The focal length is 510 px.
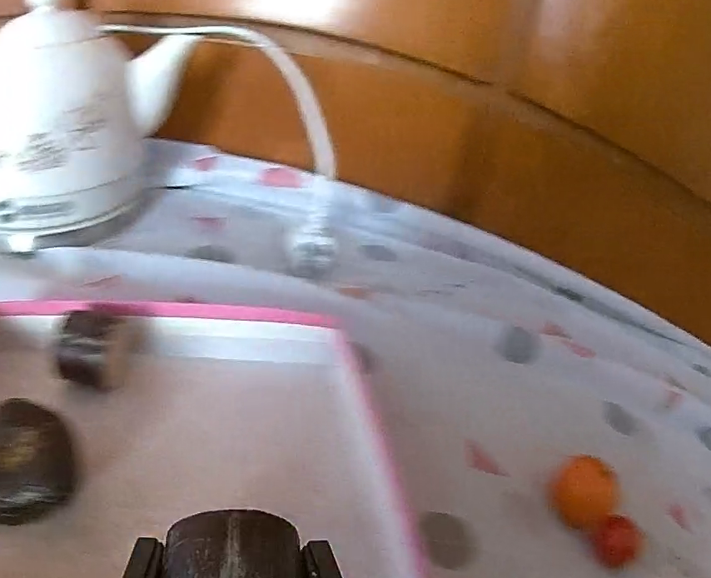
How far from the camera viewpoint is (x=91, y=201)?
1.057 ft

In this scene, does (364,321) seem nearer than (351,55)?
Yes

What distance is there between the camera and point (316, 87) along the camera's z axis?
1.434 ft

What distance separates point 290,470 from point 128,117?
0.265 m

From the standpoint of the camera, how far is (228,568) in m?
0.085

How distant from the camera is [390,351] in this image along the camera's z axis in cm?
30.5

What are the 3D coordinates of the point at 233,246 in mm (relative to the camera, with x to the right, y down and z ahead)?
(-87, -32, 367)

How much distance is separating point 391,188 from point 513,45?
18.5cm

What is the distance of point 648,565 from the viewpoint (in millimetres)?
239

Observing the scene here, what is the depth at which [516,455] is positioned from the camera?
270 millimetres

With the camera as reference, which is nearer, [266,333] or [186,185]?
[266,333]

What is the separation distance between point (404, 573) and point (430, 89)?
0.396 meters

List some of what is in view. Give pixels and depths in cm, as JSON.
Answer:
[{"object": "pink-edged tray", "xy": [379, 455], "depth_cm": 19.6}]

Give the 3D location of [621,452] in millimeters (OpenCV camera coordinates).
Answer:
(196, 99, 317)

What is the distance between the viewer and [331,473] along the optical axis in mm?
213

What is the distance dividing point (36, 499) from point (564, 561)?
0.794 feet

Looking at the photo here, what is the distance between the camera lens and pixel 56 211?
306 millimetres

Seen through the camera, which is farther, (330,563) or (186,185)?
(186,185)
